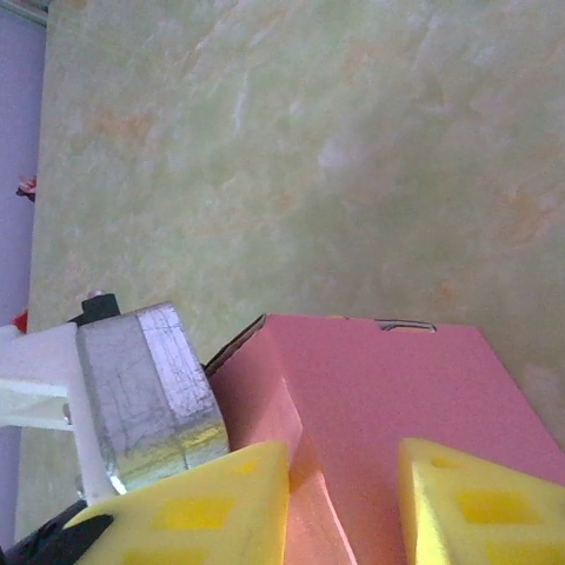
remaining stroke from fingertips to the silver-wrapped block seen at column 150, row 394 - 0.8 cm.
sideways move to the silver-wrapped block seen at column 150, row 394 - Left 4.0 cm.
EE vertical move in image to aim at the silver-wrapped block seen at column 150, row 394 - Up.
